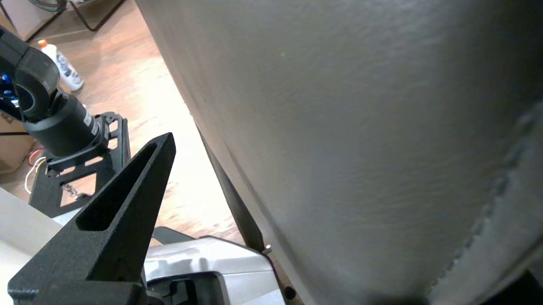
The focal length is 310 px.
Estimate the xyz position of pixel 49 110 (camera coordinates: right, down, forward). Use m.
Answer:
(-0.350, -0.067, 0.477)

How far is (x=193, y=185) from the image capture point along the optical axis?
1020 mm

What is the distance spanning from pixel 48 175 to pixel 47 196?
44 mm

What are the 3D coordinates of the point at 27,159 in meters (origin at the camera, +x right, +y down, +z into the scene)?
(-1.070, 0.032, 1.325)

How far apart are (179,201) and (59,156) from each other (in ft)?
1.61

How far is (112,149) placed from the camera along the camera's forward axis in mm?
544

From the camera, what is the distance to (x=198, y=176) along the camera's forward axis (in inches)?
41.11

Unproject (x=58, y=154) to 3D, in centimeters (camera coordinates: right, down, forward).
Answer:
(-36.3, 0.3, 51.5)

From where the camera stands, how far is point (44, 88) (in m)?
0.46

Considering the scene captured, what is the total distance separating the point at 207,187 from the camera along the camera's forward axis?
1005 millimetres

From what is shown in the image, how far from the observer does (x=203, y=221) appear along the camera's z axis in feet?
3.01

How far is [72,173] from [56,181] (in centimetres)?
2.6

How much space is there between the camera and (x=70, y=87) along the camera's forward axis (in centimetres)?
162.8

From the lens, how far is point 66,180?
1.685 ft

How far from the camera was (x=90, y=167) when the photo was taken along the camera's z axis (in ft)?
1.73
